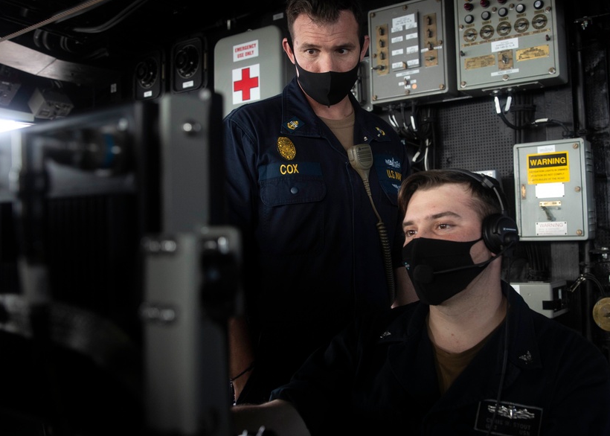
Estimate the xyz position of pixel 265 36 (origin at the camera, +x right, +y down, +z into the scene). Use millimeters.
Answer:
(-245, -1133, 3531)

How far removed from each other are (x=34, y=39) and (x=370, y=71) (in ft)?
8.03

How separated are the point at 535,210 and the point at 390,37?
1.21 m

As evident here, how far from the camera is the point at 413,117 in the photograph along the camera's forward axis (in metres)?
3.15

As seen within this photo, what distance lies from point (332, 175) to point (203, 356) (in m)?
1.30

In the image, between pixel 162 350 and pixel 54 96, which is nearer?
pixel 162 350

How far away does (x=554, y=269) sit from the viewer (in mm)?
2942

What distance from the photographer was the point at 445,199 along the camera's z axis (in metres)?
1.45

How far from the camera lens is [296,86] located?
5.97 ft

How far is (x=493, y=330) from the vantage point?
1.33 metres

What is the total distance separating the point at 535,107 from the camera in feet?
9.81

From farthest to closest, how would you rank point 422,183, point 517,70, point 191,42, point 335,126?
point 191,42, point 517,70, point 335,126, point 422,183

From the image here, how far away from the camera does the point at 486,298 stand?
54.2 inches

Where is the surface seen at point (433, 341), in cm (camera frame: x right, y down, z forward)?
(32, 31, 139)

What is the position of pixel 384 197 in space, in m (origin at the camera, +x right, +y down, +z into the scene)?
(0.26, -0.07, 1.81)

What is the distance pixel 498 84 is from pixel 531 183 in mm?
518

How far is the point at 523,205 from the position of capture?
2.84 metres

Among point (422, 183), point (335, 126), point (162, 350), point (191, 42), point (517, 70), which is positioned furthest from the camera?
point (191, 42)

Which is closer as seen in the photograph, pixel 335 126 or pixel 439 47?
pixel 335 126

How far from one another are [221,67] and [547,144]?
6.89 feet

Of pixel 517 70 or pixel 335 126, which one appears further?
pixel 517 70

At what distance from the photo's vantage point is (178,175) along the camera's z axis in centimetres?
50

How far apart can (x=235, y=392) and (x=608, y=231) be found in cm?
214
